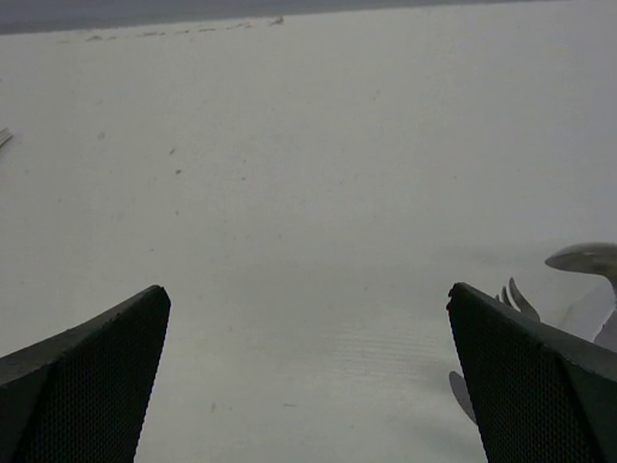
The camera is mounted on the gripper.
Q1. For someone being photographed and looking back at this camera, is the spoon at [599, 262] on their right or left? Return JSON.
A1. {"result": "left"}

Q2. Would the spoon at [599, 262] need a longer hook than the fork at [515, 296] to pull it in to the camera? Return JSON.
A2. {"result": "no"}

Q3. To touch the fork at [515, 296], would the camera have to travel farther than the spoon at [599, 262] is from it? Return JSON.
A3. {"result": "yes"}

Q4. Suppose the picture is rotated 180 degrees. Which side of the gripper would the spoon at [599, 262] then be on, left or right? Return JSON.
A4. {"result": "left"}

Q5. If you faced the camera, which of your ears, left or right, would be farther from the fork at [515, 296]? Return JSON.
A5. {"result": "right"}

